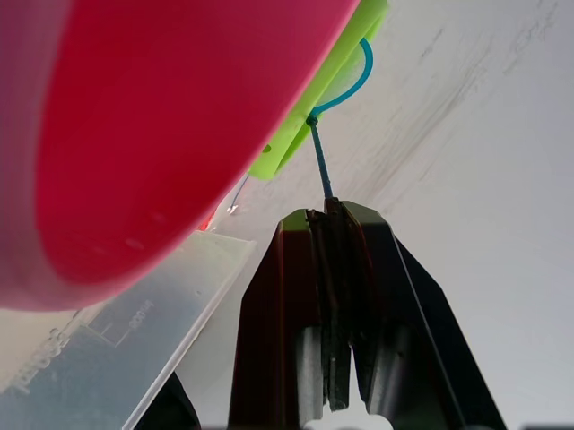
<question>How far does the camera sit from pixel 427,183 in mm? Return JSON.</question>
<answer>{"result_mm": 664}</answer>
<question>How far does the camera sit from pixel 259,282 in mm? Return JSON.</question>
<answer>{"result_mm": 67}</answer>
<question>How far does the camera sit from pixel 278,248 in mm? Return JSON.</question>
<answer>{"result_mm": 73}</answer>
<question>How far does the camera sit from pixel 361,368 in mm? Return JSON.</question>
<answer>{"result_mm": 67}</answer>
